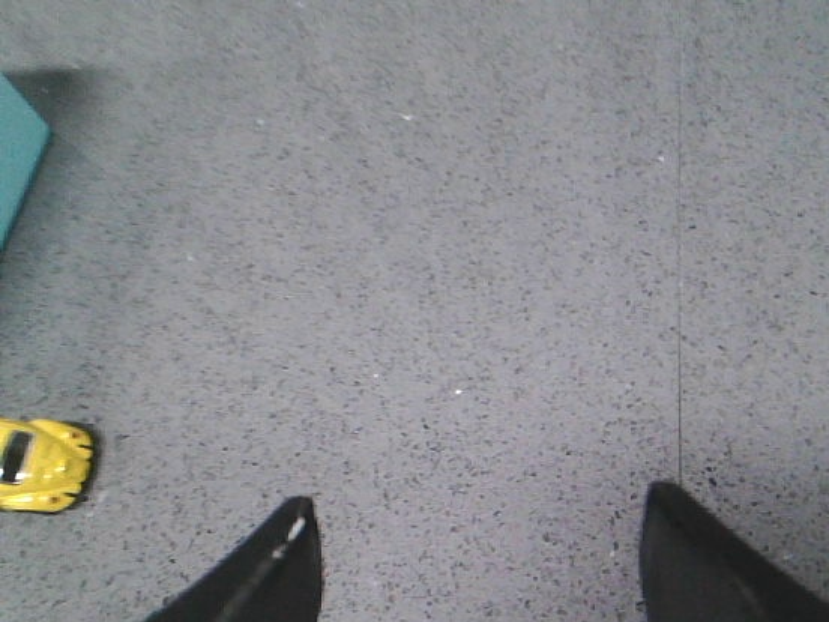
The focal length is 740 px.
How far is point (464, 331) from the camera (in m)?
0.37
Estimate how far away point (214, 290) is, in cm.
41.5
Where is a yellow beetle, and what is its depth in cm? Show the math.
Position in the image: (45, 451)
Edge pixels: (46, 419), (46, 511)
Apparent span = 511 - 419 = 92 px
True span ≈ 4.5 cm
Distance from the camera = focal length * true span / apparent span = 740 * 4.5 / 92 = 36.2 cm
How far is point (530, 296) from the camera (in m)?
0.37
